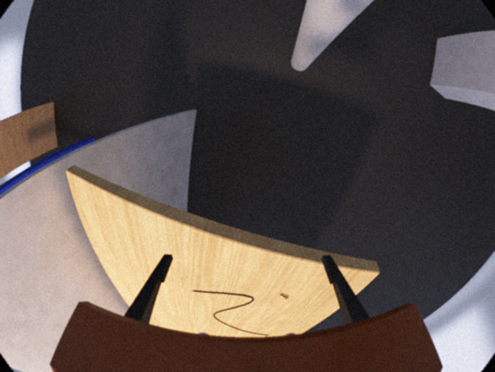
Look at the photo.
> Does point 291,250 lie on the left-hand or right-hand side of the gripper?
right
> How far do I need to slide sideways to line up with point 112,190? Round it.
left 10 in
> Identify whether the end effector should move up or down in the wrist image to point at point 268,291.
down
> Looking down the gripper's axis, how far ahead of the tips is point 112,190? Round it.
6 in
> how far forward along the tool axis is point 291,250 relative to the finger tips
Round it.
4 in
> how far ahead along the gripper direction is point 268,291
Round it.
4 in
